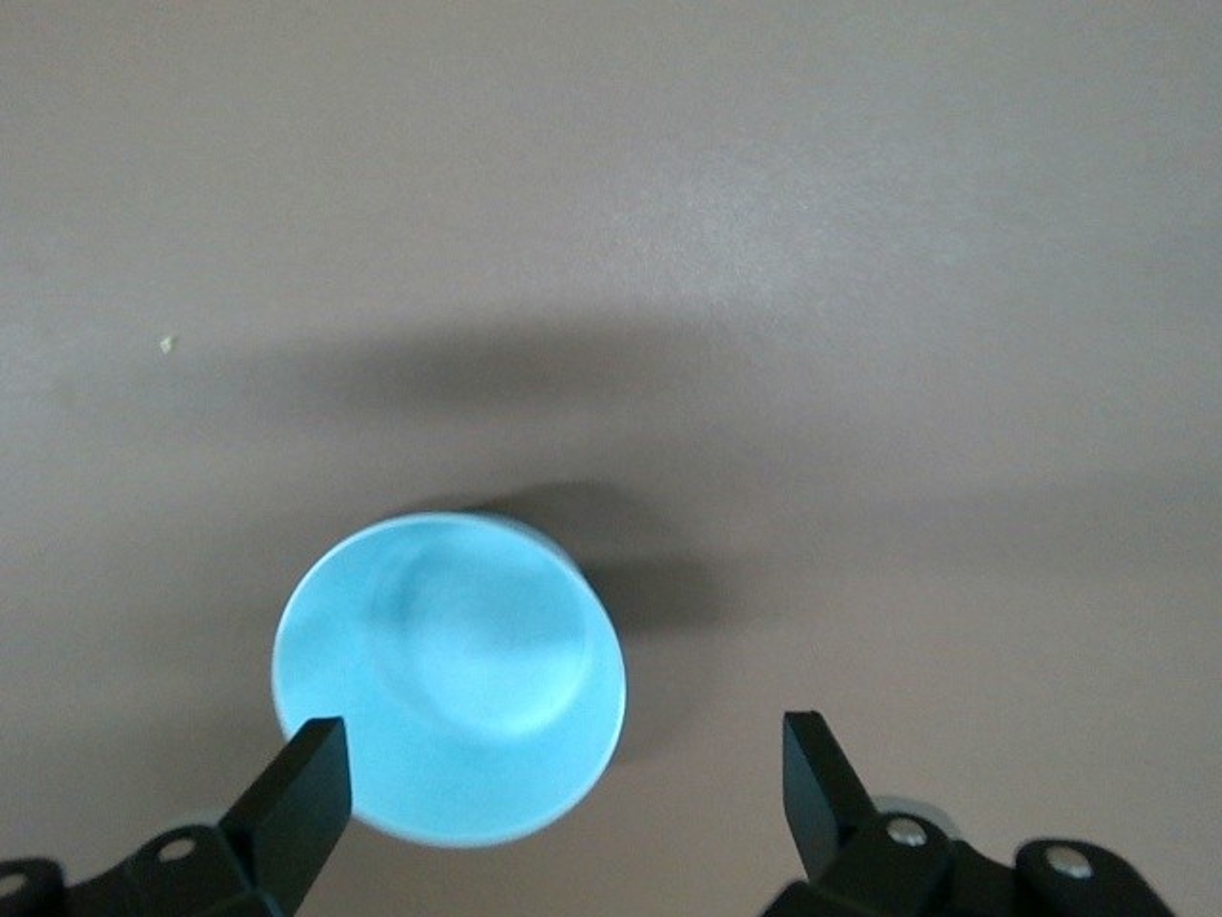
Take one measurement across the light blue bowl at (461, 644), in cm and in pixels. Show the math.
Physical size ~ 12.1 cm
Opposite edges: (340, 544), (568, 810)
Size in the image = sqrt((568 - 340)**2 + (810 - 544)**2) = 350 px
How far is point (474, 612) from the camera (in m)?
0.29
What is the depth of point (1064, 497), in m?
0.27
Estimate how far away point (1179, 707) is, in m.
0.28
